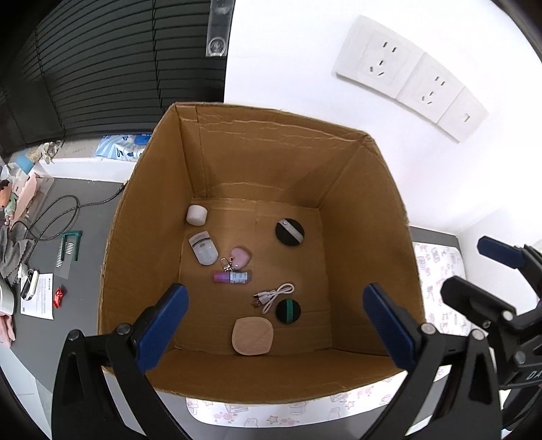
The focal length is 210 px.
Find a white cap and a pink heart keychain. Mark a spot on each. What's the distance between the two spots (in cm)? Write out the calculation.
White cap: pixel (196, 215), depth ~ 34.1 cm
Pink heart keychain: pixel (241, 258), depth ~ 33.8 cm
Difference across the image ~ 10.7 cm
Depth difference = 34.1 - 33.8 = 0.3 cm
Straight-line distance = sqrt(difference across the image**2 + depth difference**2) = sqrt(10.7**2 + 0.3**2) = 10.7 cm
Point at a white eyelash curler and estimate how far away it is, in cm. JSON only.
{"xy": [203, 252], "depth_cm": 33.0}
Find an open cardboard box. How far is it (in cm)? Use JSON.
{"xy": [356, 210], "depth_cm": 29.2}
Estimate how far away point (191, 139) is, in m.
0.269
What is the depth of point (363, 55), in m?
0.157
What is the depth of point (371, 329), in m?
0.219
